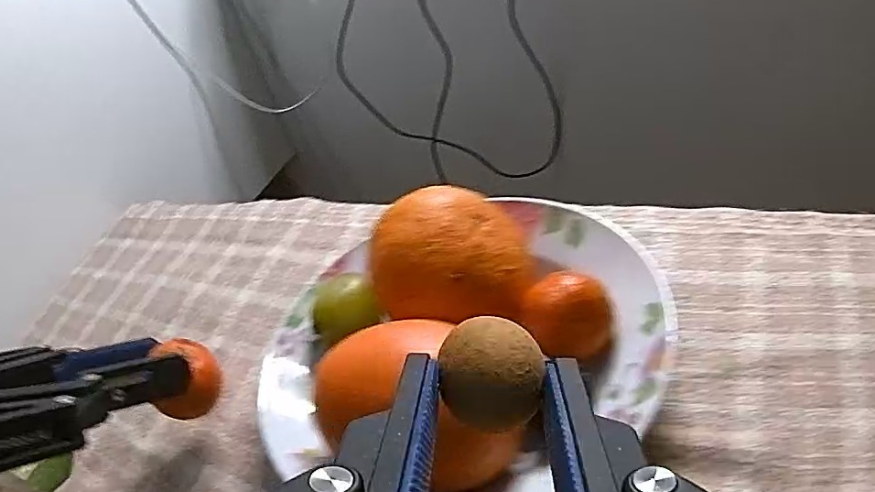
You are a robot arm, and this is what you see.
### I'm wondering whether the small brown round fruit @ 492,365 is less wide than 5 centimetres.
yes

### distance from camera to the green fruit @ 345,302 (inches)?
approximately 9.6 inches

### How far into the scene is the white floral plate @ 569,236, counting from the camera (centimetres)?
approximately 26.8 centimetres

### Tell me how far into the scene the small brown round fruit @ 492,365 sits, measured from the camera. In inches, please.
approximately 4.6 inches

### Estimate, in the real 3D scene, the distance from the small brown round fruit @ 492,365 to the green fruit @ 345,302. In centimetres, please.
approximately 14.3 centimetres

